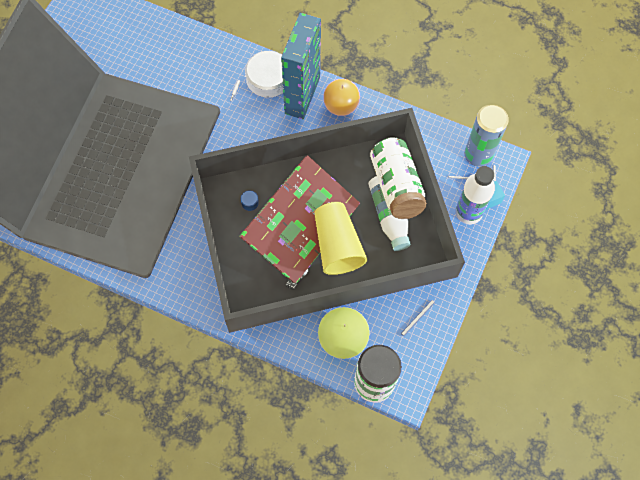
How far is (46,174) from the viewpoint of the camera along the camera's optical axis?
4.758ft

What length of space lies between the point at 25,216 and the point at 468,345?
1215 mm

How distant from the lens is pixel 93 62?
1.518 meters

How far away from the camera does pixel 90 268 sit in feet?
4.632

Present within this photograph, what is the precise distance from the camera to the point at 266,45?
2519 millimetres

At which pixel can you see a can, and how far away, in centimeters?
(377,373), 122.4 centimeters

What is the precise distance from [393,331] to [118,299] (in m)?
1.069

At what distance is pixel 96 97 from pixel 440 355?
0.781 metres

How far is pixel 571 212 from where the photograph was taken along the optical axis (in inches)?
91.24

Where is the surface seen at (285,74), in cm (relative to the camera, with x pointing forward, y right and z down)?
(140.2, -5.9, -28.2)

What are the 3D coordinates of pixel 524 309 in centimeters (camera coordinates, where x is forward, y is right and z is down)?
(221.0, 54.9, 18.7)

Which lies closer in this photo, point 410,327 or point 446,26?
point 410,327

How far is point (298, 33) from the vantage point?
4.516 ft

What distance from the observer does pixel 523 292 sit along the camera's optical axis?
7.310 feet

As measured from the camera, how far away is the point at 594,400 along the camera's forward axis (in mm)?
2120

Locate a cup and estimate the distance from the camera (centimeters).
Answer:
(338, 240), 130.4 centimeters

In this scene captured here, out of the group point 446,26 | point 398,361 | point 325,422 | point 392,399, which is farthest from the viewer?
point 446,26

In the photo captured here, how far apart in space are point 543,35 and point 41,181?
1.695 meters

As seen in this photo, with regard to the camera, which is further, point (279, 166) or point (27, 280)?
point (27, 280)
